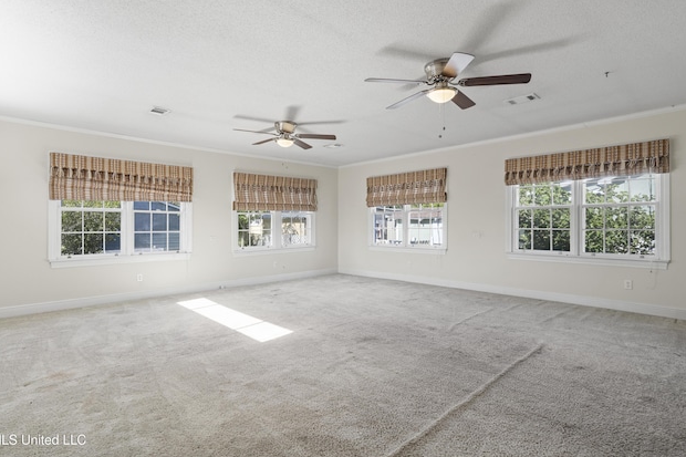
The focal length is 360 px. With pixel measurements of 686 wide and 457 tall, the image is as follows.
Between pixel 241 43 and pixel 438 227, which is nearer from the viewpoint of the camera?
pixel 241 43

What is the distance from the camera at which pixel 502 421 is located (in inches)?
90.5

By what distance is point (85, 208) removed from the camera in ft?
18.0

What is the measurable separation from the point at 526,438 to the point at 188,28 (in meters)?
3.52

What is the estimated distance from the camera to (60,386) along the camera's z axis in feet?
9.13

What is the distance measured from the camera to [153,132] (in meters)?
5.54

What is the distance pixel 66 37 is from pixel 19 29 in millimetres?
282

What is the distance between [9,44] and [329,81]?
262 cm

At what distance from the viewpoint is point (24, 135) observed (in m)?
4.95

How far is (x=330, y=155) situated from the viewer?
739 centimetres

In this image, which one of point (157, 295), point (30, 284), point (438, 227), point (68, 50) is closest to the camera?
point (68, 50)

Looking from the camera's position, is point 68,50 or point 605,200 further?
point 605,200

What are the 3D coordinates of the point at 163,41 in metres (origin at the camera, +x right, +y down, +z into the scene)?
(-1.42, -1.47, 2.84)

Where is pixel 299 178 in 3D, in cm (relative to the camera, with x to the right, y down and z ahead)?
(-97, -111, 803)

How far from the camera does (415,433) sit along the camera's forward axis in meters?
2.17

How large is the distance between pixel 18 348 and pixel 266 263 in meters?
4.27

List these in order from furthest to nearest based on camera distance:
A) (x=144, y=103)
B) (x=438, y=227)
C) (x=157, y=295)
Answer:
(x=438, y=227) → (x=157, y=295) → (x=144, y=103)

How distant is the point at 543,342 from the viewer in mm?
3777

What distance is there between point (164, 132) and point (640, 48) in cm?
579

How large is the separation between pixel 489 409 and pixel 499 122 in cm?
409

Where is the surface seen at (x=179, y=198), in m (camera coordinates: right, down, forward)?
(-2.84, -0.52, 6.30)

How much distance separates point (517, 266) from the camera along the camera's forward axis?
19.8ft
